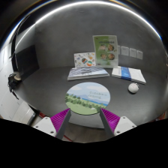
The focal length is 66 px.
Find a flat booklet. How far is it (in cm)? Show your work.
Position in the image: (87, 73)
Edge pixels: (68, 74), (106, 70)
Size in pixels = √((106 - 68)² + (74 - 70)²) = 38 px
Actual size ≈ 31.0 cm
Distance from the camera = focal length · actual size / size in pixels = 66 · 31.0 / 38 = 53.8 cm
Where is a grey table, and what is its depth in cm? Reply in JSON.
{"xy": [45, 94], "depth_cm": 34.6}
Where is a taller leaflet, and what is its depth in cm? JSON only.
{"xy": [106, 50], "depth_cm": 50.3}
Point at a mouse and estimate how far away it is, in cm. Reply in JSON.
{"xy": [133, 88], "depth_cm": 27.4}
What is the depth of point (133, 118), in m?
0.16
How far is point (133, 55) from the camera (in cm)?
48.4
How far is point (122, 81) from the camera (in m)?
0.39
